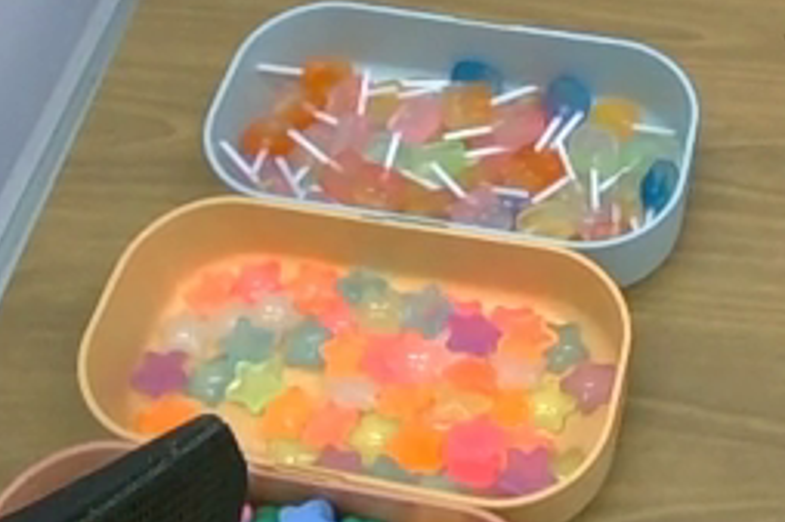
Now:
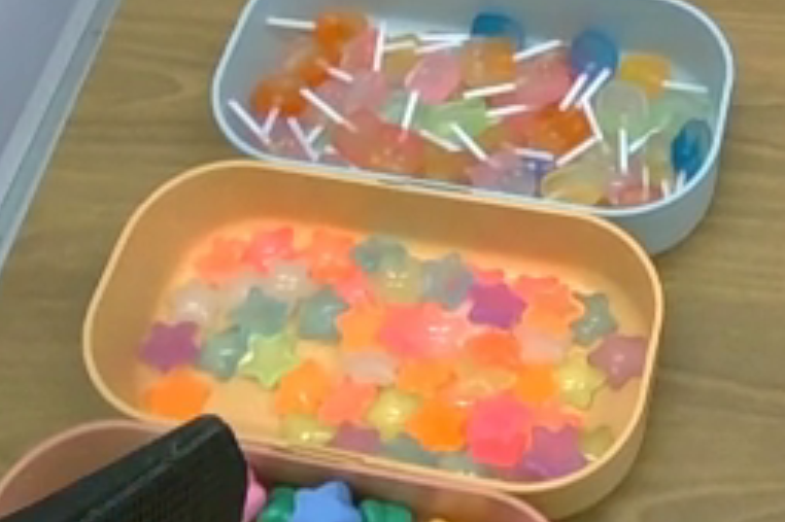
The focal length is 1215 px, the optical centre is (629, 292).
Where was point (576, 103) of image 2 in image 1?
[550, 144]
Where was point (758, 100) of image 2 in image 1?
[723, 142]
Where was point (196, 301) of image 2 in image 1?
[186, 331]
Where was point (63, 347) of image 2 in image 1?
[58, 375]
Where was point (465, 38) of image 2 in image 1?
[445, 84]
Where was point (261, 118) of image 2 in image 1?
[250, 158]
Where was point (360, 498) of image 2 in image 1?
[341, 516]
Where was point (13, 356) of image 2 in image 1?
[9, 384]
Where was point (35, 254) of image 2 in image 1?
[32, 288]
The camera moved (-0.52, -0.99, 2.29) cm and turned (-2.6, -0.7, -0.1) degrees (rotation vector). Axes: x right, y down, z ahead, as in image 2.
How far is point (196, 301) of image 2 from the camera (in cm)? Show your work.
Match in image 1: (186, 331)
Lens distortion: small
Without the rotation = (186, 331) rotated by (2.6, 0.7, 0.1) degrees = (203, 275)
Disparity in y = 275 - 301 = -26 px
Pixels from centre = 275 - 292 = -17 px
Depth = (focal length · move down - pixels from centre · move ahead) / disparity = (1215 · (-0.99) - (-17) · 2.29) / (-26) = (-1202.85 - (-38.93)) / (-26) = -1163.92 / (-26) = 44.8 cm
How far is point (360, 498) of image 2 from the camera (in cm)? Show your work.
Match in image 1: (341, 516)
Lens distortion: small
Without the rotation = (341, 516) rotated by (2.6, 0.7, 0.1) degrees = (358, 458)
Disparity in y = 458 - 498 = -40 px
Pixels from centre = 458 - 292 = 166 px
Depth = (focal length · move down - pixels from centre · move ahead) / disparity = (1215 · (-0.99) - 166 · 2.29) / (-40) = (-1202.85 - 380.14) / (-40) = -1582.99 / (-40) = 39.6 cm
